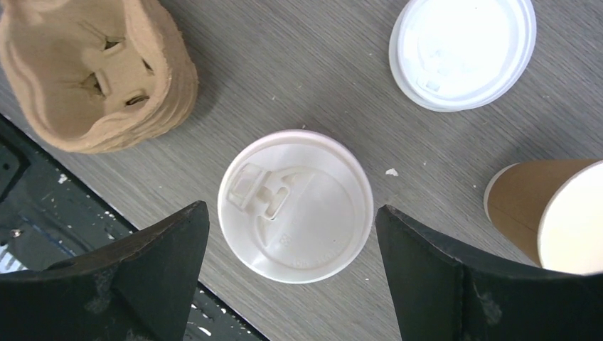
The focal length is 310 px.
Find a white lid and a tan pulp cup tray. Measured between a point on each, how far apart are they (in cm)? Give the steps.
White lid: pixel (296, 195), depth ≈ 16.5 cm
Tan pulp cup tray: pixel (97, 64), depth ≈ 23.0 cm
Gap across the image ≈ 17.8 cm
Depth gap = 23.0 − 16.5 = 6.5 cm
Total distance = √(gap across the image² + depth gap²) = √(17.8² + 6.5²) = 18.9 cm
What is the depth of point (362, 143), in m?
0.256
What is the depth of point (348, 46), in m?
0.247
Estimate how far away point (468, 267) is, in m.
0.074
